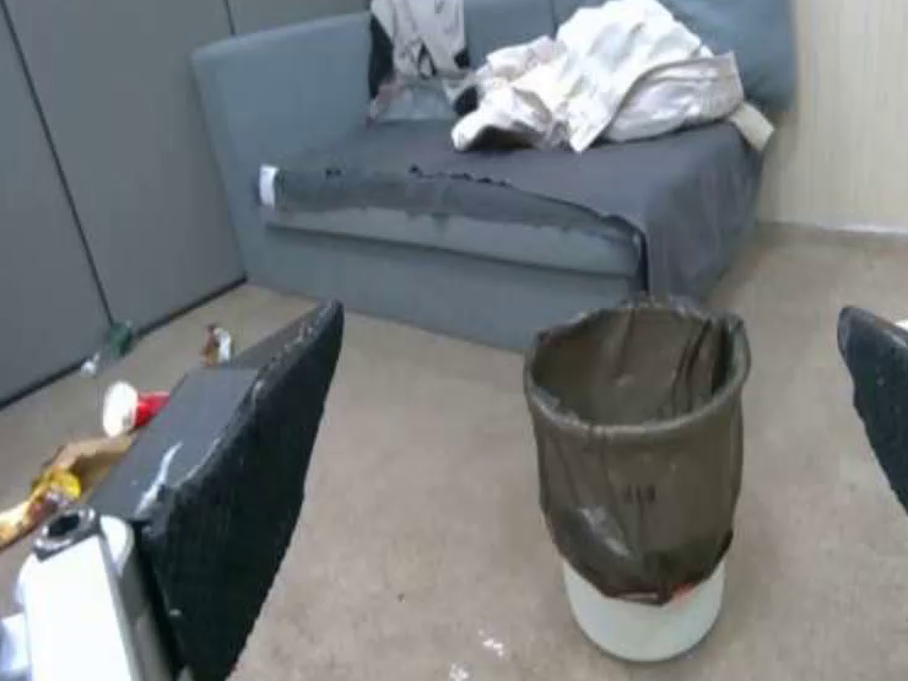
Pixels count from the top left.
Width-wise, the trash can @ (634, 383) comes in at 8.4 inches.
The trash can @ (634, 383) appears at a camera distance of 31.6 inches.
